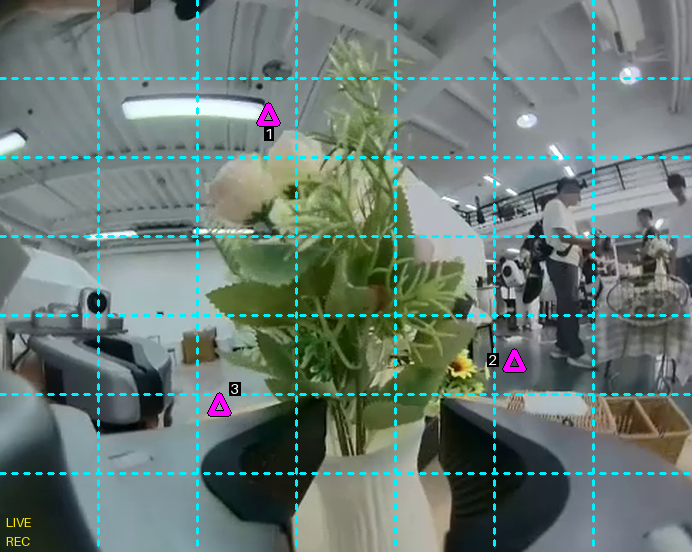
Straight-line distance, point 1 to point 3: 3.18 m.
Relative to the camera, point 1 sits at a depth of 1.94 m.
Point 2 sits 1.63 m from the camera.
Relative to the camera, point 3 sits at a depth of 2.15 m.
